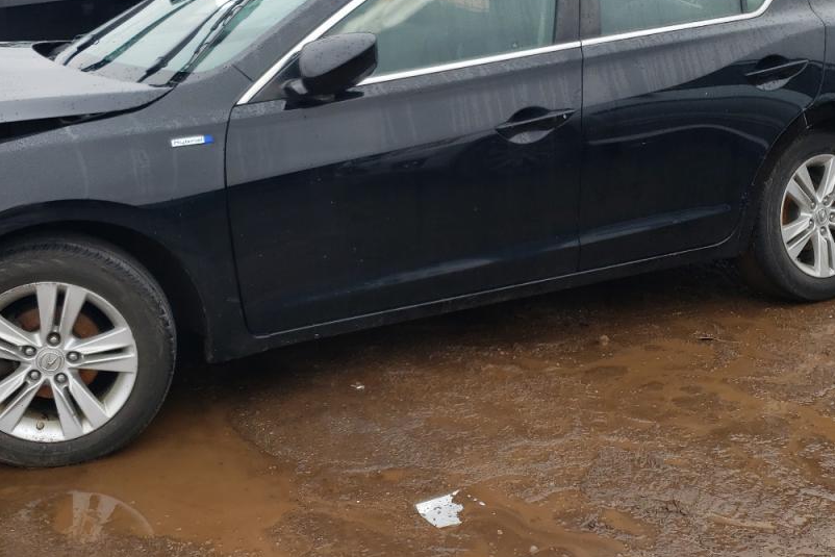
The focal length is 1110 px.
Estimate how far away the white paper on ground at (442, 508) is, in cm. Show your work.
Opposite edges: (421, 518), (463, 505)
Actual size: about 12.8 cm
Size in the image = sqrt((463 - 421)^2 + (518 - 505)^2) = 44 px
Depth = focal length * actual size / size in the image = 1110 * 12.8 / 44 = 322.9 cm
